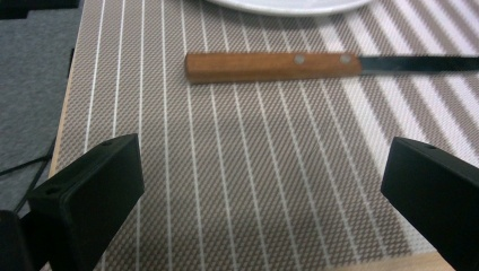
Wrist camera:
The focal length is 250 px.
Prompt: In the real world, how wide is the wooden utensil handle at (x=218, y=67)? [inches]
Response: 0.6 in wide.

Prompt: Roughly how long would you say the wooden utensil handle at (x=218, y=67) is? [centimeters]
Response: That's around 10.1 cm.

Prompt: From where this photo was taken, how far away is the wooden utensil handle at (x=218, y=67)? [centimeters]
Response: Somewhere near 13.0 cm.

